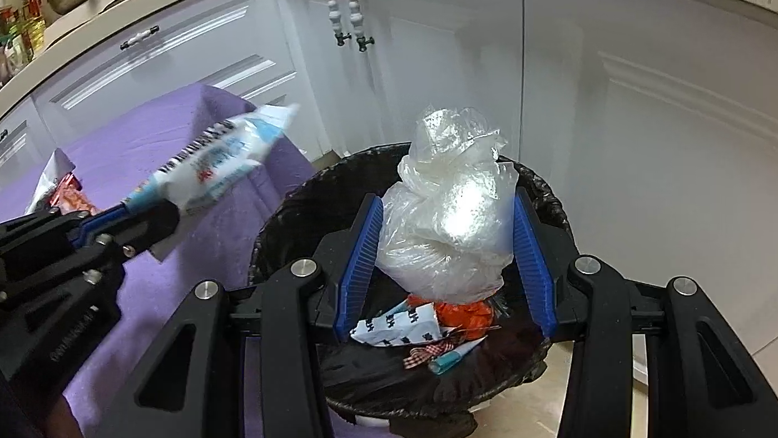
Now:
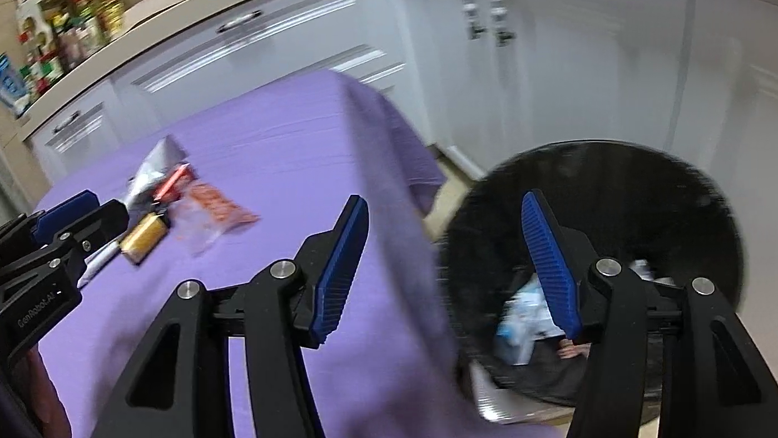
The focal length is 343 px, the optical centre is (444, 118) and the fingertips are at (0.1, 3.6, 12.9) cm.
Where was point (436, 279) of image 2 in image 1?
[248, 278]
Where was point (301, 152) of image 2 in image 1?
[154, 162]
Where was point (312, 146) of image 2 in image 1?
[164, 155]
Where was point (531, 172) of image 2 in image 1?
[356, 175]
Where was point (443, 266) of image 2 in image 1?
[253, 266]
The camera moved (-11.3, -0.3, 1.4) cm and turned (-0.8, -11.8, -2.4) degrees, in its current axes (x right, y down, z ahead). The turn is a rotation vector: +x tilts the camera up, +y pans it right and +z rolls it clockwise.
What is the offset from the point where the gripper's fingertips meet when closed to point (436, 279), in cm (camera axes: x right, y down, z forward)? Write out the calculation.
In image 1: (248, 278)
Lens distortion: too large to triangulate
Depth by eye ≈ 25.0 cm
Right of the camera ≈ -0.7 cm
Down from the camera ≈ 12.7 cm
Offset = (right, down, depth) - fingertips = (-0.7, 12.7, 25.0) - (0.1, 3.6, 12.9) = (-0.8, 9.1, 12.1) cm
Between the fingers? no
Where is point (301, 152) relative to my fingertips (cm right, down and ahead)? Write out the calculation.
In image 1: (154, 162)
Lens distortion: too large to triangulate
Depth by eye ≈ 29.8 cm
Right of the camera ≈ -13.3 cm
Down from the camera ≈ 3.2 cm
Offset = (right, down, depth) - fingertips = (-13.3, 3.2, 29.8) - (0.1, 3.6, 12.9) = (-13.4, -0.4, 16.9) cm
Between the fingers? no
